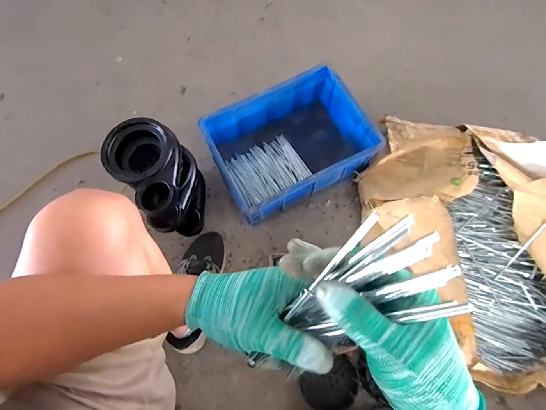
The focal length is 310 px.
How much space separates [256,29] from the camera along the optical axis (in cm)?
108.4

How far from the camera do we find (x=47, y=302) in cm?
29.4

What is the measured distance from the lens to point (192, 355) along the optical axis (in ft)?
2.479

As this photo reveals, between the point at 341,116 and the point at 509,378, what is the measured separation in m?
0.742

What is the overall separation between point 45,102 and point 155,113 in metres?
0.409

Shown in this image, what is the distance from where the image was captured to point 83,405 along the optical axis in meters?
0.358

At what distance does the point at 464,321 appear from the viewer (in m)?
0.709

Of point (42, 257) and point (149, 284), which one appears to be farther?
point (42, 257)

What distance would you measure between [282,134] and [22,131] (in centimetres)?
90.2

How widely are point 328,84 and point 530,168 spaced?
0.528 metres

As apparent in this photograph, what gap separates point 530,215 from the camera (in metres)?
0.698

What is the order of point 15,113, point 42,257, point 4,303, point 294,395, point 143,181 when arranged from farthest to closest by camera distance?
point 15,113 > point 294,395 > point 143,181 > point 42,257 > point 4,303

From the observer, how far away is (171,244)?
33.73 inches

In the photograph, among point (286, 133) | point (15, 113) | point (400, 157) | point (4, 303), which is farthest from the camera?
point (15, 113)

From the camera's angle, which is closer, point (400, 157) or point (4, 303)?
point (4, 303)

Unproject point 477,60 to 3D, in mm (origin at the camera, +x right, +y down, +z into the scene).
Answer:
(678, -479, 1035)

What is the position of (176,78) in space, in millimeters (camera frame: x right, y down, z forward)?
(-314, -411, 1015)

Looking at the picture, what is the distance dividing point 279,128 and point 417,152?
38.7 cm

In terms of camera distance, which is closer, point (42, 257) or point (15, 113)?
point (42, 257)

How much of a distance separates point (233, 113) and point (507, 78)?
2.908 feet

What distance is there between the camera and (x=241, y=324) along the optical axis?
262 mm

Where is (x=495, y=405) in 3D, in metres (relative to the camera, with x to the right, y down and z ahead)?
(0.512, 0.459, 0.717)

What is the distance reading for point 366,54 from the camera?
3.578 feet
